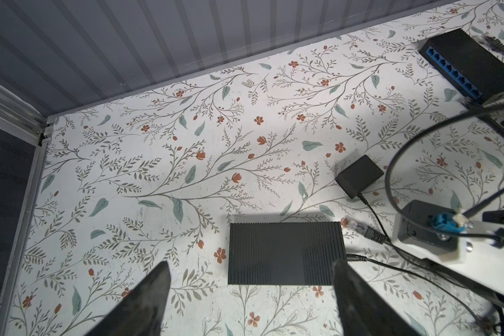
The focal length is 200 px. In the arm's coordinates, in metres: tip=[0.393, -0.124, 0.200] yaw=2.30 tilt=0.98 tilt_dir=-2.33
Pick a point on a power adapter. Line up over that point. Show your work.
Power adapter: pixel (362, 172)
Spot straight below the gripper: (265, 276)
Offset right in the image ~ 0.137 m
Offset up in the image ~ 0.116 m
Image right, in the arm's axes = (cos(yaw), sin(yaw)) = (cos(2.30), sin(2.30)) = (-0.666, 0.746)
Image up, in the arm's axes = (-sin(yaw), cos(yaw)) = (-0.746, -0.666)
Move = offset right * image right + offset up * image up = 0.137 * (-0.666, 0.746) + 0.116 * (-0.746, -0.666) = (-0.178, 0.025) m
Goal = tip + move = (0.393, -0.124) + (-0.178, 0.025) = (0.215, -0.099) m
Length of the move = sqrt((-0.178)**2 + 0.025**2) = 0.180 m
Lined up before moving (within 0.02 m)? 0.180 >= 0.02, so no
